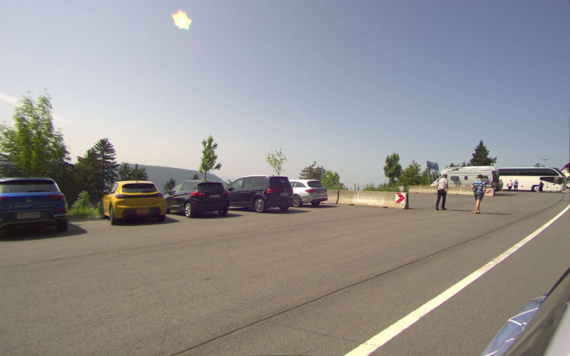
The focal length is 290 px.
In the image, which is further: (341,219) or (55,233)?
(341,219)

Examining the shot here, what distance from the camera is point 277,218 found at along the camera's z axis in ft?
35.8

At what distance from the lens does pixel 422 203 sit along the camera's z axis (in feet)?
57.6

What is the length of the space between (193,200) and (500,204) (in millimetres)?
17645

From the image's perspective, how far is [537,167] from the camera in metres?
41.4

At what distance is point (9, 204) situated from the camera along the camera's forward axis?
743 centimetres

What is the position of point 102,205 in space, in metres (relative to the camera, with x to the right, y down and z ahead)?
(-7.08, 1.19, 11.70)

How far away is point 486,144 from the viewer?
7490cm

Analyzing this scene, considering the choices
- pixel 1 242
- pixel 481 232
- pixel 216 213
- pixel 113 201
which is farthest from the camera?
pixel 216 213

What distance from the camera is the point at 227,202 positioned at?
11.9 m

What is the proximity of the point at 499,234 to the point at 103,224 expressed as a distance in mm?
12127

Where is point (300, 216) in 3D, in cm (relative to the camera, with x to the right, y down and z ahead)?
(74, 157, 1144)

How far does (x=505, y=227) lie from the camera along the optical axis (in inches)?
355

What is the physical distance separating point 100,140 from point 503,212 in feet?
282

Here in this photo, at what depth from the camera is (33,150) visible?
1186 centimetres

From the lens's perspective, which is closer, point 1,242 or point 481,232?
point 1,242

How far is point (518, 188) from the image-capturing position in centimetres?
3893

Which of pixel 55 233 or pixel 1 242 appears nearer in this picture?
pixel 1 242

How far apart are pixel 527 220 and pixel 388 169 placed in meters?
26.1

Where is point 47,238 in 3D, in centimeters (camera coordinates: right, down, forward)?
(-593, 155, 749)

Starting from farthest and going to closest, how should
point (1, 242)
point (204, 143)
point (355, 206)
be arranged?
1. point (204, 143)
2. point (355, 206)
3. point (1, 242)

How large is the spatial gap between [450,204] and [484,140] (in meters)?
72.0

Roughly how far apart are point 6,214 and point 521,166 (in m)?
55.0
